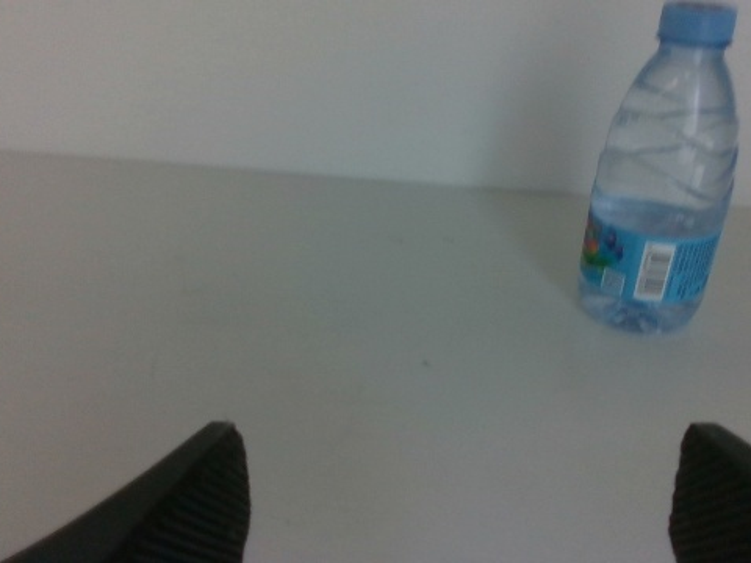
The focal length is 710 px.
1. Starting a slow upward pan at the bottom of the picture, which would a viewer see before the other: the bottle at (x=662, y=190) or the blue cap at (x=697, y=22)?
The bottle
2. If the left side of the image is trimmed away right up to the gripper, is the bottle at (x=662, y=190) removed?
No
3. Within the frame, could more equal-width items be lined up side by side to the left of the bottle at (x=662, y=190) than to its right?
Yes
